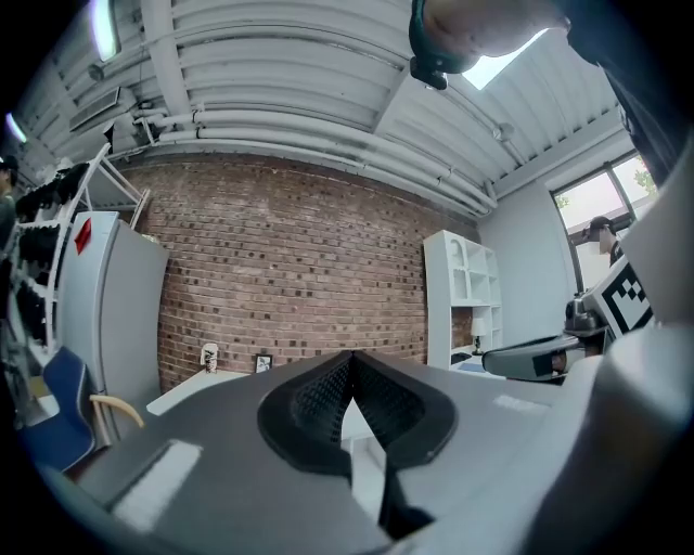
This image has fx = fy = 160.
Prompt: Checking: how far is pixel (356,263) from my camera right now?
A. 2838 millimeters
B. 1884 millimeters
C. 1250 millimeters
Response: C

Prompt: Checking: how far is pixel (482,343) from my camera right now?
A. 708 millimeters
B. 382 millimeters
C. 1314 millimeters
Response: C

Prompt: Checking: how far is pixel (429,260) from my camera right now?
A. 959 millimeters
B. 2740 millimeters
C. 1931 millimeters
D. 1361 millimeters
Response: D

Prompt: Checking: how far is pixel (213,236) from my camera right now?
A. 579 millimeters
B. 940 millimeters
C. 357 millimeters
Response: B

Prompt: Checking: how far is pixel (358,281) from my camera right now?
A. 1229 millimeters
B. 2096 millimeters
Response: A

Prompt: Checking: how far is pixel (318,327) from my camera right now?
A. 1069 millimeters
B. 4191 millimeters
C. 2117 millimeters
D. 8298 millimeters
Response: A

